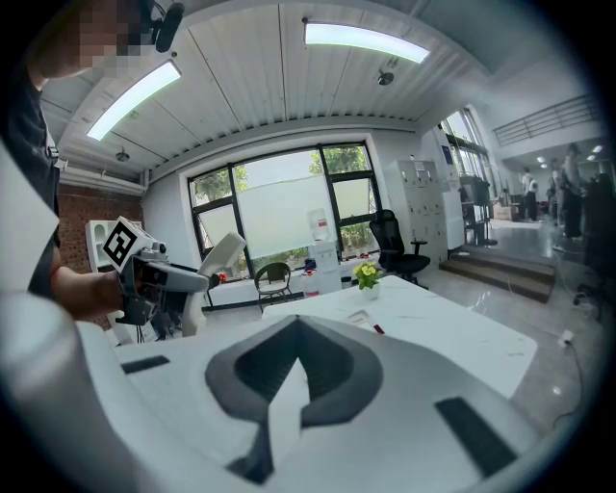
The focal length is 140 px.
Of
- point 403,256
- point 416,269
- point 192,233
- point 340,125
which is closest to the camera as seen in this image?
point 416,269

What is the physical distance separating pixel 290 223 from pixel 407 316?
234.3 cm

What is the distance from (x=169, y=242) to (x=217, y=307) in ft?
4.91

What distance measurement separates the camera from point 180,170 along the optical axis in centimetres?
201.7

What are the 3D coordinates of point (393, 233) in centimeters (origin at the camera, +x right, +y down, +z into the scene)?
(129.0, -18.2, 186.5)

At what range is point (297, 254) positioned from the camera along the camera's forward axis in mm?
2662

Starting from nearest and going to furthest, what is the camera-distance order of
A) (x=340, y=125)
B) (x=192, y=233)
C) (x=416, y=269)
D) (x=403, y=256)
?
(x=416, y=269)
(x=403, y=256)
(x=340, y=125)
(x=192, y=233)

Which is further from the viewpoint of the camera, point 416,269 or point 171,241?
point 171,241

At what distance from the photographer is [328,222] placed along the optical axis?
8.455ft

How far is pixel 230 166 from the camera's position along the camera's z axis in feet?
7.60

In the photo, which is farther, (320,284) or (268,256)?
(268,256)

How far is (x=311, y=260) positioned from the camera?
2594 millimetres

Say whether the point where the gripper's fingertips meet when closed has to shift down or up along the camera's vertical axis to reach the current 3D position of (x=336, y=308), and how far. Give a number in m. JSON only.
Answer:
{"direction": "down", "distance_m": 0.198}

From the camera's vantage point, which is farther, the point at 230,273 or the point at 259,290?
the point at 230,273

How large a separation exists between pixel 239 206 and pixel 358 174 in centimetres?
229.8

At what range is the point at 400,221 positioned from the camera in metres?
2.08

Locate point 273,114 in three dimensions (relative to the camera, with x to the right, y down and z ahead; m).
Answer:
(-0.428, -2.001, 1.731)

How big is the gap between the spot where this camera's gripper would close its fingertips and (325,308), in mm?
513

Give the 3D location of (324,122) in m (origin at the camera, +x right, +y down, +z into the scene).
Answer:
(0.377, -2.063, 1.985)

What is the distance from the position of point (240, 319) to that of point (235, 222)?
164.6 centimetres

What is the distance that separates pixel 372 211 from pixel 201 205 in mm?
3324

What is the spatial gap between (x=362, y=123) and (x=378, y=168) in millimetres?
855

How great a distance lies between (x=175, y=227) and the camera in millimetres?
2123

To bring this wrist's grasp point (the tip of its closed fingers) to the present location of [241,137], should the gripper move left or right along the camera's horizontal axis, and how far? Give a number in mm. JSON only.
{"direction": "left", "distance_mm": 985}

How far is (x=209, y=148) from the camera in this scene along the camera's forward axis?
192.2cm

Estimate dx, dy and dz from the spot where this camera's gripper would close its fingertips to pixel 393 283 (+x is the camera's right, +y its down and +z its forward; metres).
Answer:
(0.446, 0.127, 0.518)

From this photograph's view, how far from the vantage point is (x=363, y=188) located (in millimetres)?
2617
